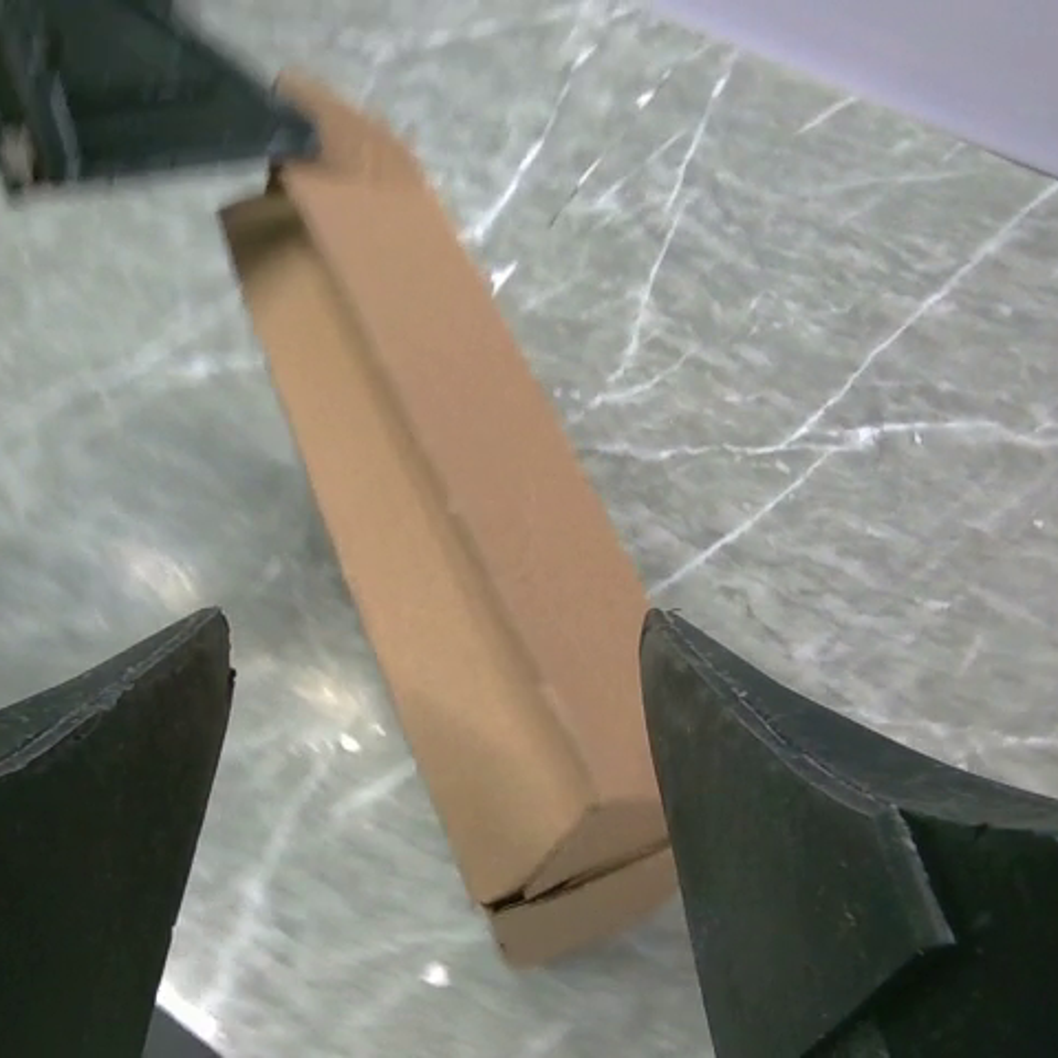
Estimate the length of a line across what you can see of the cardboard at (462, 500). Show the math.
Physical span ≈ 7.8 cm
Edges: (336, 548), (573, 458)
Span in pixels = √((573 - 336)² + (548 - 458)²) = 254 px
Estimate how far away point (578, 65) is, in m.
0.626
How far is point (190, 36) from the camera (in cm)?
25.7
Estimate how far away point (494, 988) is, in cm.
36.7
